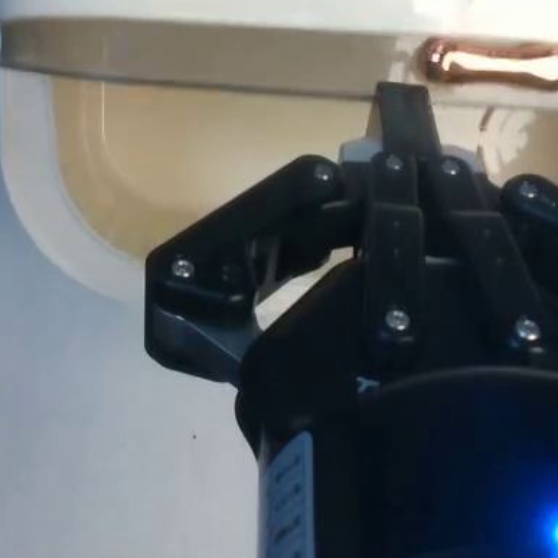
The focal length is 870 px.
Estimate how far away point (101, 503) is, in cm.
57.2
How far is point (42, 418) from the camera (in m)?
0.560
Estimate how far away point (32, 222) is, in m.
0.385
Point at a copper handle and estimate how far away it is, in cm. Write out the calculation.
Position in the image: (498, 64)
Opposite edges: (496, 82), (498, 43)
Span in the image = sqrt((498 - 496)^2 + (82 - 43)^2) = 39 px
Real span ≈ 1.1 cm
Depth = focal length * real span / span in the image = 870 * 1.1 / 39 = 24.5 cm
